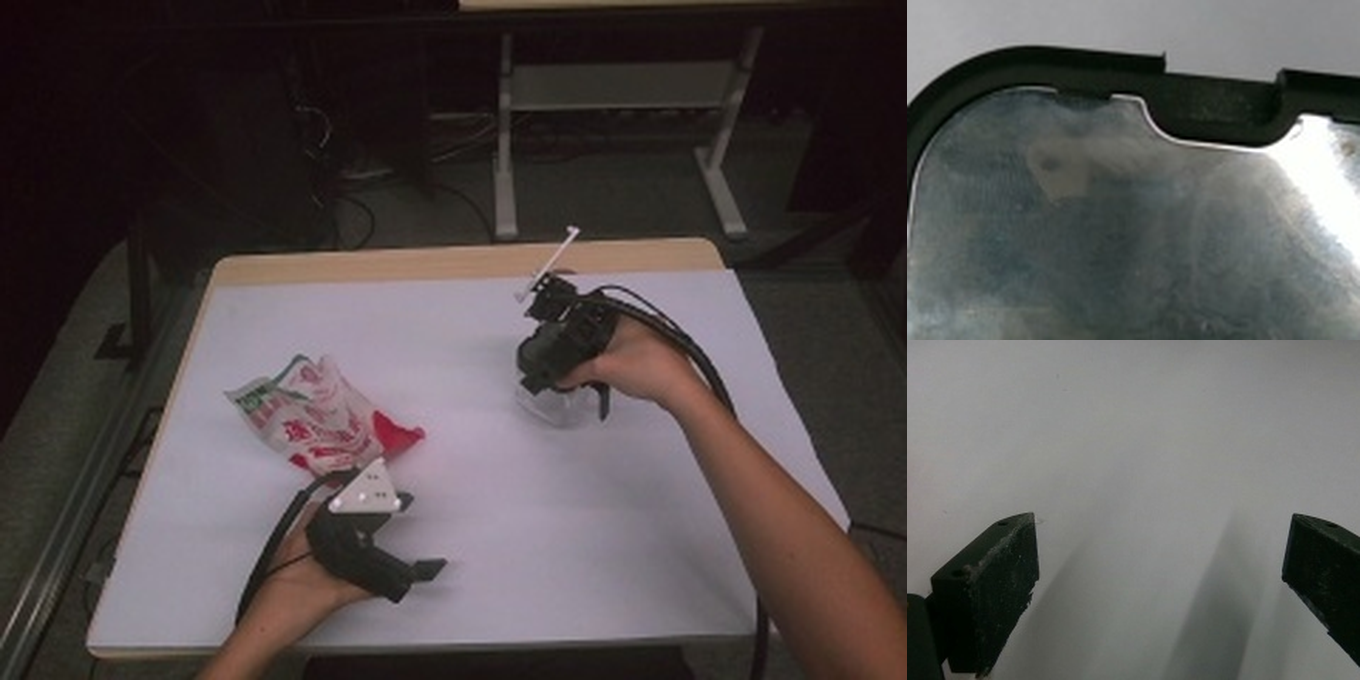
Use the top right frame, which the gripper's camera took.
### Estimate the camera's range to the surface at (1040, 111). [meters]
0.07 m or so.

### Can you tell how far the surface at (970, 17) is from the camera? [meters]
The surface at (970, 17) sits about 0.19 m away.

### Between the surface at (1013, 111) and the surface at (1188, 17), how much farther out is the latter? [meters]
Estimated 0.12 m.

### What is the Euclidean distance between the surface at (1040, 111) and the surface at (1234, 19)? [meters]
approx 0.13 m

